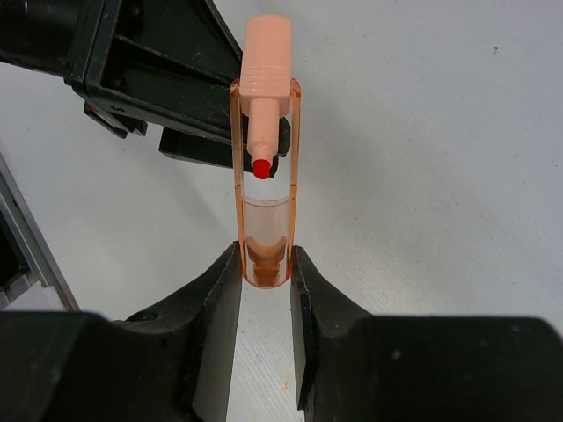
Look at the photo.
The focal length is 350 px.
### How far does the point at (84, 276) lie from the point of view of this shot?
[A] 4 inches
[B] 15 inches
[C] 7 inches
B

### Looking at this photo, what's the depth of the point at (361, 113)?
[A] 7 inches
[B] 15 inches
B

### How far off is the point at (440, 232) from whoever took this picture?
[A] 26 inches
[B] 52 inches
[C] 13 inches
C

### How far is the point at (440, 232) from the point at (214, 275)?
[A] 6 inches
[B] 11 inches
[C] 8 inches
B

